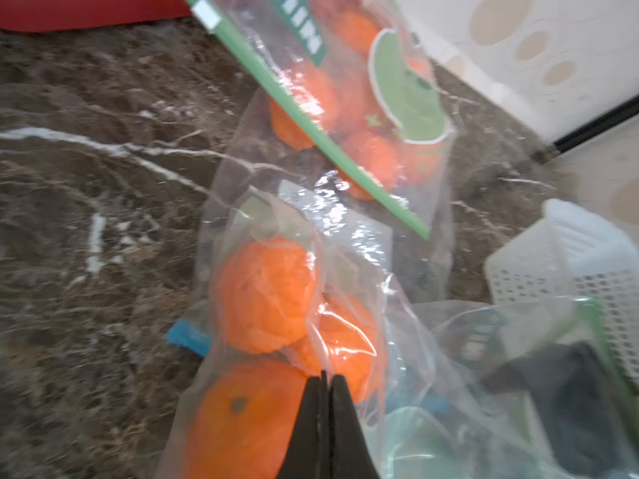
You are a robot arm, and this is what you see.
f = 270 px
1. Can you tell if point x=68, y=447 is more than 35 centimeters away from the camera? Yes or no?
no
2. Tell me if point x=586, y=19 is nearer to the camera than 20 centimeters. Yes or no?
no
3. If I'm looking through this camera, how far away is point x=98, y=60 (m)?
0.219 meters
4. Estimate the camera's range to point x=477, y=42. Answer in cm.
55.1 centimeters
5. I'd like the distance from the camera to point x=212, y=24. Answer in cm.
17.3 centimeters
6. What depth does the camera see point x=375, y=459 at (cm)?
19.5 centimeters
